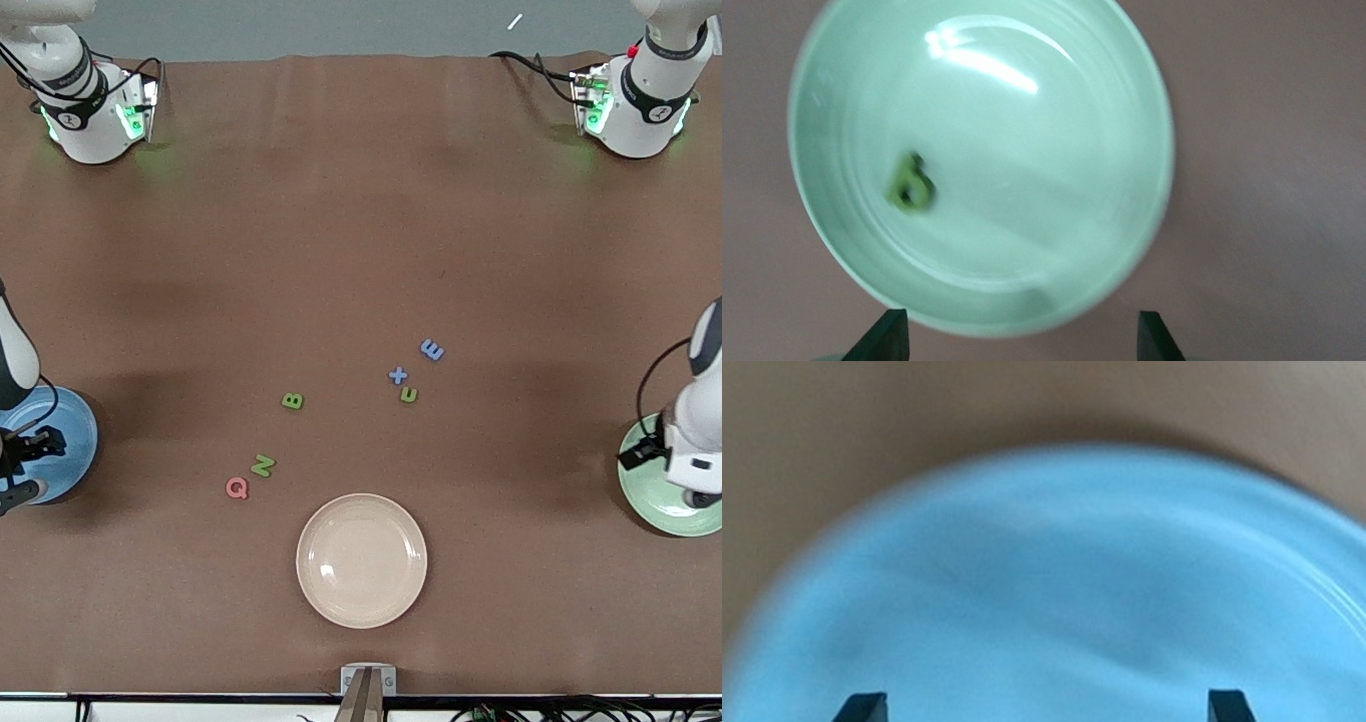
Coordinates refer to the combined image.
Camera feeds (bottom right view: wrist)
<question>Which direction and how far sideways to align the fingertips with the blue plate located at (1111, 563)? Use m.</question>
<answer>It's 0.015 m to the right.</answer>
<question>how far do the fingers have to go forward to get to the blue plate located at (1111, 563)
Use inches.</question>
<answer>About 0.7 in along the axis.</answer>
